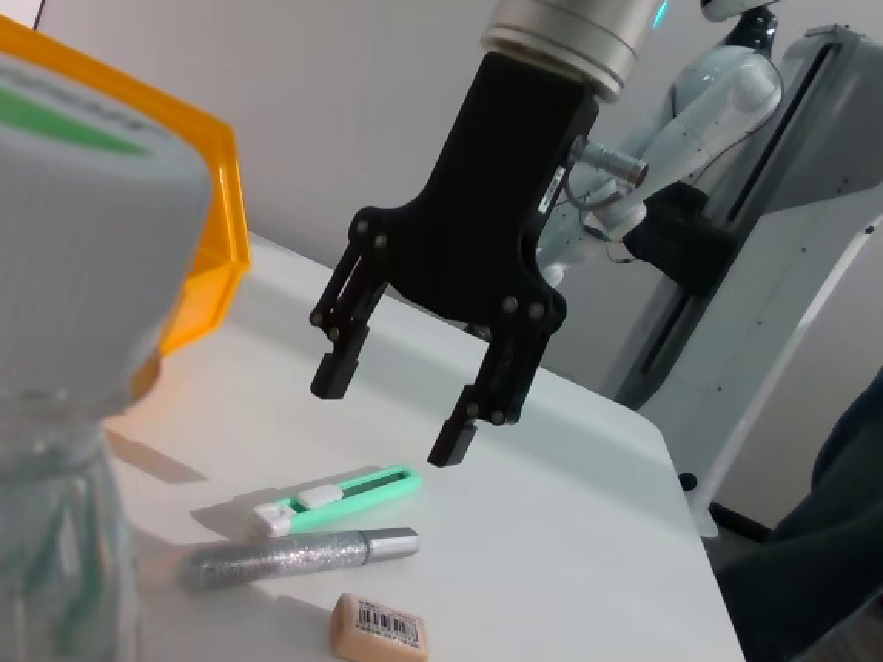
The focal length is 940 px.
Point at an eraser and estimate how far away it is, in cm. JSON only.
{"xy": [381, 633], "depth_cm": 32.0}
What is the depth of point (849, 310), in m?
2.594
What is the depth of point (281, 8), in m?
0.756
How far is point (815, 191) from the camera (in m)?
1.820
